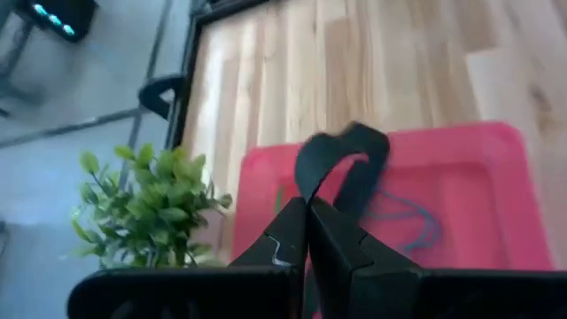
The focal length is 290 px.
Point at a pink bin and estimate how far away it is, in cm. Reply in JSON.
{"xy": [457, 168], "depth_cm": 28.5}
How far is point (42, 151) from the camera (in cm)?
244.4
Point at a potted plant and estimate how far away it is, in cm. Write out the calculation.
Pixel: (144, 218)
Edge pixels: (79, 206), (229, 204)
Size in pixels = √((229 − 79)² + (206 − 204)²) = 150 px
Actual size ≈ 14.7 cm
Depth = focal length × actual size ÷ size in pixels = 290 × 14.7 ÷ 150 = 28.4 cm
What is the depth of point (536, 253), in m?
0.239
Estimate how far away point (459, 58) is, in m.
0.326
